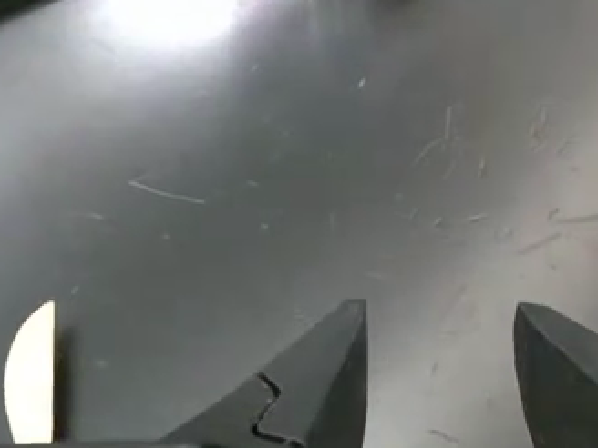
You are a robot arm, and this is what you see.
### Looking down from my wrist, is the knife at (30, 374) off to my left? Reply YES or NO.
YES.

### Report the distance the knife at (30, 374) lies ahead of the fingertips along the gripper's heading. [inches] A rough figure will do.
Something like 3 in.

